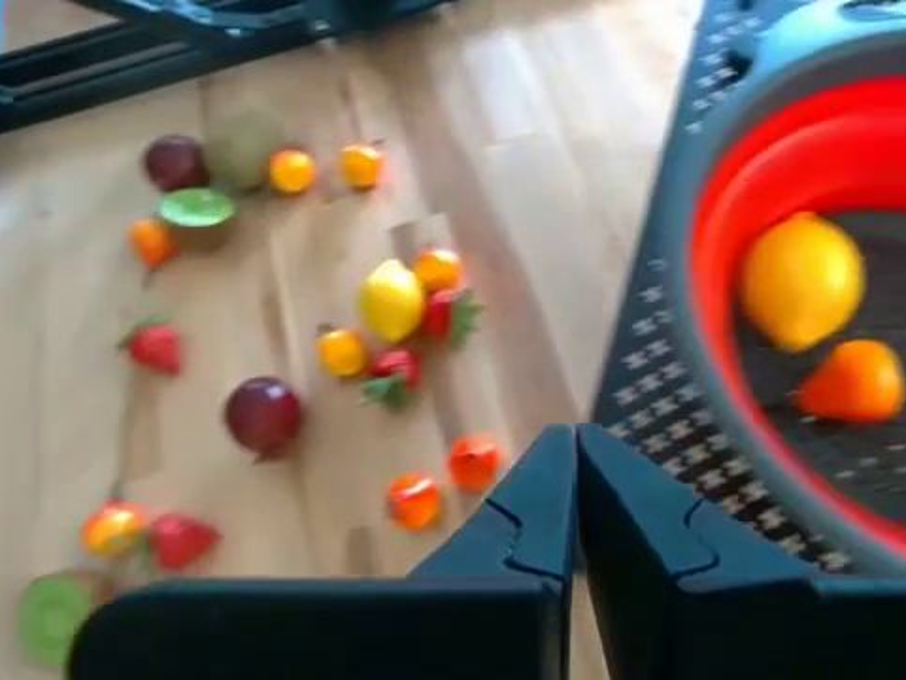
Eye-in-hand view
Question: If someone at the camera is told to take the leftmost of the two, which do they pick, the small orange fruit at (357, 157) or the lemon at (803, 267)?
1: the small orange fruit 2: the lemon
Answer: 1

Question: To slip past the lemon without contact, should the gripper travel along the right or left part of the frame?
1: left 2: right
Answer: 1

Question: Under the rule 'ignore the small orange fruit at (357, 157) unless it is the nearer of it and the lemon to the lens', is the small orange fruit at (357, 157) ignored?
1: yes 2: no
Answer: 1

